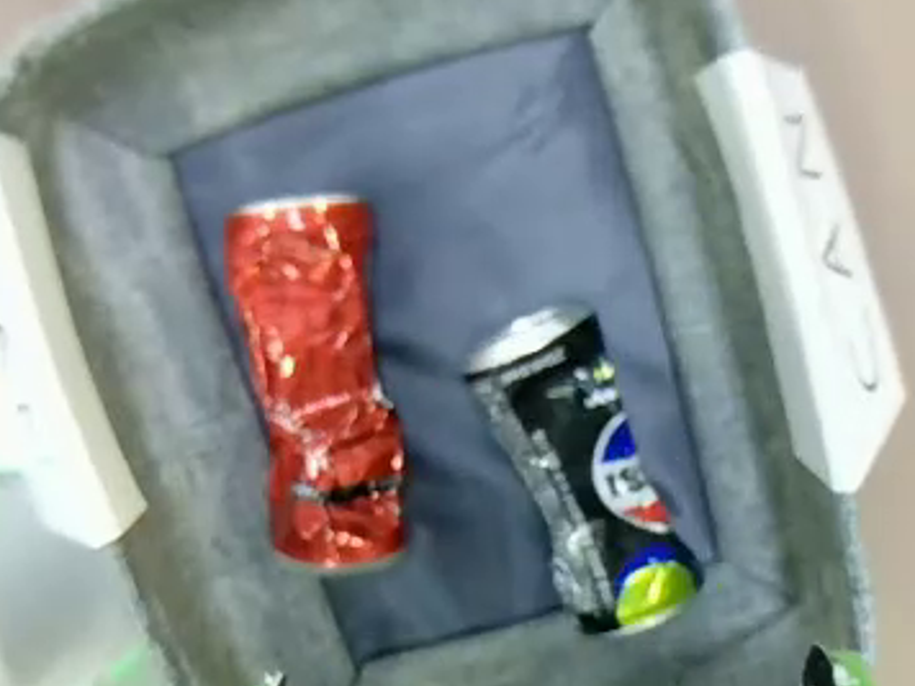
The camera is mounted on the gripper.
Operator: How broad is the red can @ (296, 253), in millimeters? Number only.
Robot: 40
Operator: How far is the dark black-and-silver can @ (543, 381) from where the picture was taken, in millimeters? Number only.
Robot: 303
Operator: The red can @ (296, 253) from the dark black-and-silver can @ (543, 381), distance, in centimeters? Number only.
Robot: 8.9
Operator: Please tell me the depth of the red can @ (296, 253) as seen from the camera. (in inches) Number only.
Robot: 10.8
